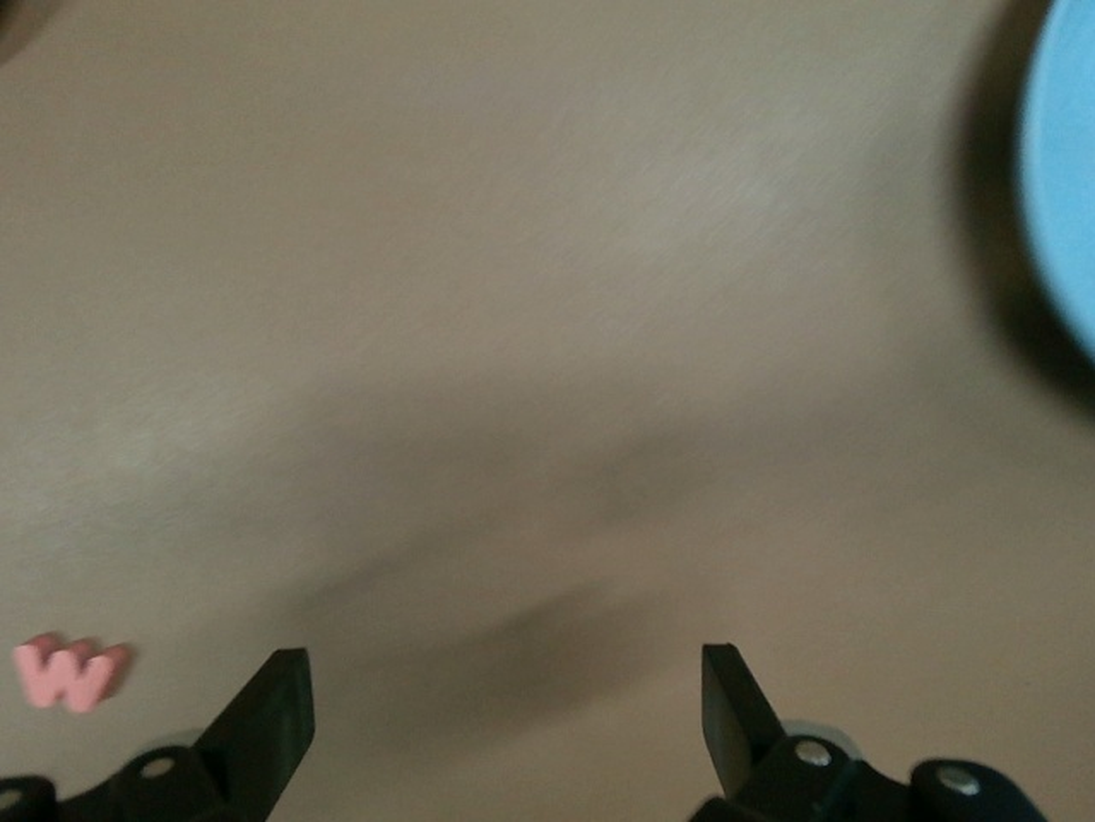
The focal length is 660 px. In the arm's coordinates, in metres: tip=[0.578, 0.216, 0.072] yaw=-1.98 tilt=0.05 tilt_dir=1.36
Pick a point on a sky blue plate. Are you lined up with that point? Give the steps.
Sky blue plate: at (1058, 107)
Going straight down, the gripper lands at: (529, 551)
Gap right in the image ≈ 0.167 m
Gap up in the image ≈ 0.148 m
Image right, in the arm's axes = (cos(yaw), sin(yaw)) = (cos(-1.98), sin(-1.98)) = (-0.398, -0.917)
Image up, in the arm's axes = (-sin(yaw), cos(yaw)) = (0.917, -0.398)
Move = gap right · image right + gap up · image up = 0.167 · (-0.398, -0.917) + 0.148 · (0.917, -0.398) = (0.069, -0.212) m
Target = tip + move = (0.578, 0.216) + (0.069, -0.212) = (0.647, 0.004) m
Length of the move = √(0.069² + (-0.212)²) = 0.223 m
Lined up (within 0.02 m)? 0.223 ≥ 0.02, so no
